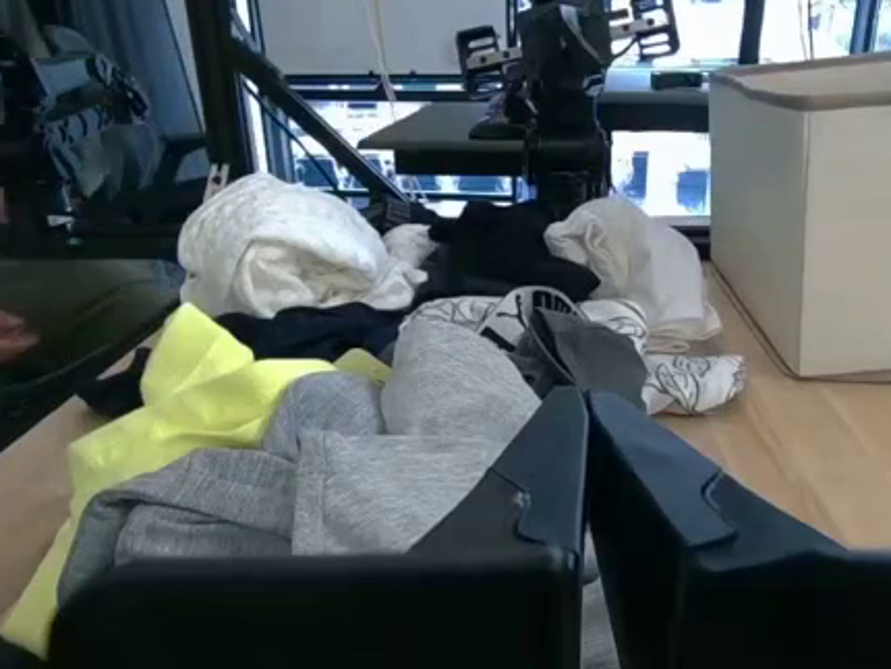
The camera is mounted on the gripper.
Operator: Exercise: find the lateral displacement from the fingertips to the yellow garment located at x=212, y=390. [cm]
Robot: left: 13.8 centimetres
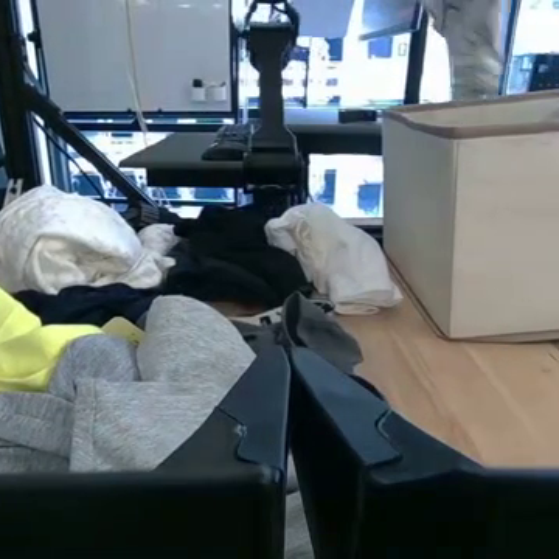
Operator: Exercise: find the lateral displacement from the fingertips to the black garment located at x=232, y=269. [cm]
Robot: left: 3.3 centimetres
